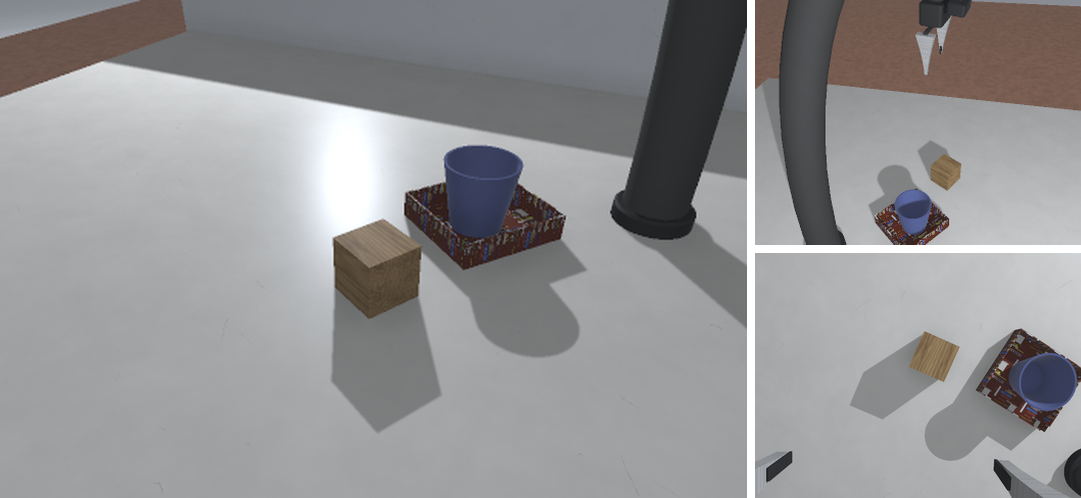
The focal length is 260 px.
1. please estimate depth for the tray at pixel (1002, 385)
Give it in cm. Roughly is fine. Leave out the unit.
46
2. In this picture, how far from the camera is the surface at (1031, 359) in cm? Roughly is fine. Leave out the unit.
38
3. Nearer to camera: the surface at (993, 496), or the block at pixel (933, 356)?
block at pixel (933, 356)
